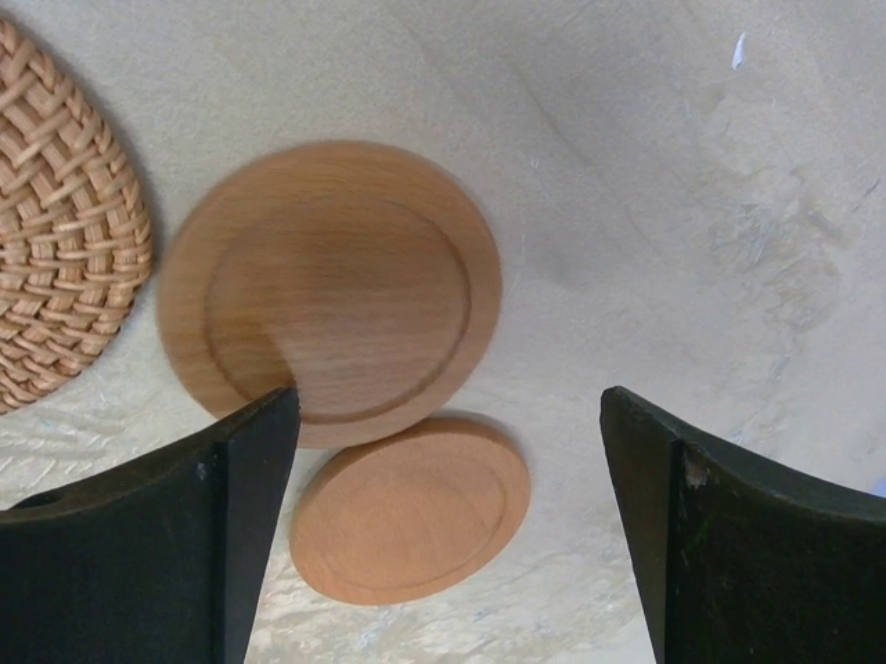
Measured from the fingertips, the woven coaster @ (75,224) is 0.095 meters away.
